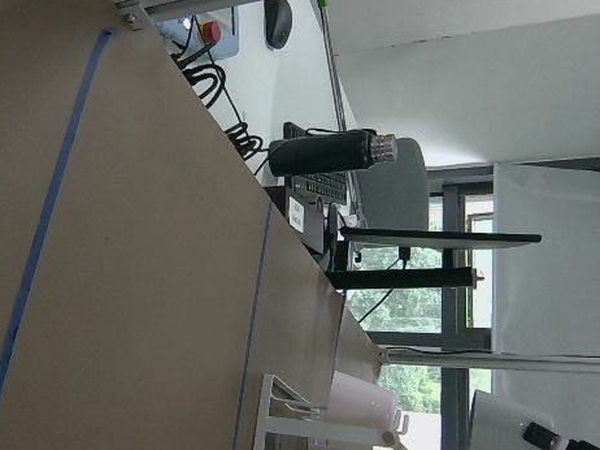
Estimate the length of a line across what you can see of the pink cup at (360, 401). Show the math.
Actual span: about 8.5 cm
Edge pixels: (330, 396), (396, 409)
Apparent span = sqrt((396 - 330)^2 + (409 - 396)^2) = 67 px
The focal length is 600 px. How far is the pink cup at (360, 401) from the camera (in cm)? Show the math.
Depth = focal length * actual span / apparent span = 600 * 8.5 / 67 = 76.1 cm
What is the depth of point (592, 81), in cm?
229.3
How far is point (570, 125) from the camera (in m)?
2.560
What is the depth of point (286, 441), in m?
0.875
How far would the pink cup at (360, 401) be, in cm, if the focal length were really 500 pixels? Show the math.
Depth = focal length * actual span / apparent span = 500 * 8.5 / 67 = 63.4 cm
